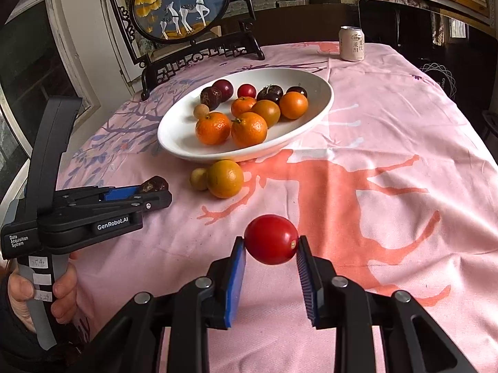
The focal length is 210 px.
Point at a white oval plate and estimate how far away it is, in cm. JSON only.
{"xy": [176, 128], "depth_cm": 29.2}
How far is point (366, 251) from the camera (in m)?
0.15
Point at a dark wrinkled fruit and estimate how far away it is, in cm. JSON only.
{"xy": [211, 95], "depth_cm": 30.6}
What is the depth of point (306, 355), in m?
0.10
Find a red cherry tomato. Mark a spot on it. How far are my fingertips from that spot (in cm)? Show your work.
Where the fingertips would meet: at (274, 247), depth ≈ 12.9 cm
Red cherry tomato: at (270, 237), depth ≈ 10.7 cm
Forward = object depth - fingertip depth = 10.7 - 12.9 = -2.2 cm
Right of the fingertips ≈ -0.2 cm
Down from the fingertips ≈ -1.2 cm
Total distance = sqrt(forward^2 + right^2 + down^2) = sqrt((-2.2)^2 + (-0.2)^2 + (-1.2)^2) = 2.5 cm
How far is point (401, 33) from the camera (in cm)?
169.4
